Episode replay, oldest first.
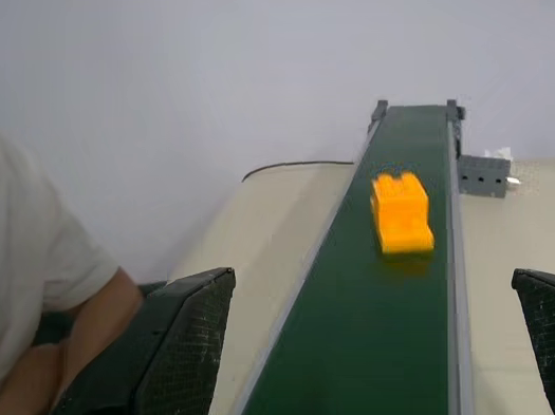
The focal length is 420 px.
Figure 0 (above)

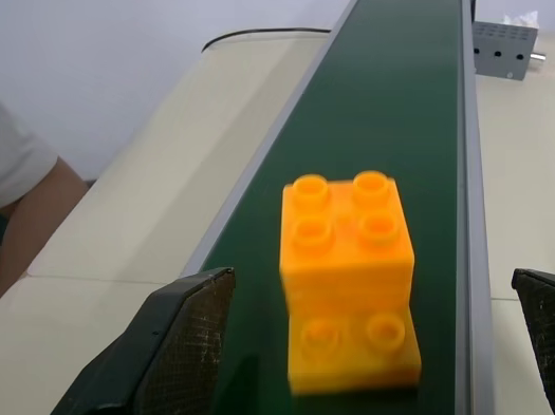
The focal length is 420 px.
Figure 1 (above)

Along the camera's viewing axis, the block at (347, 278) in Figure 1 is nine centimetres out.
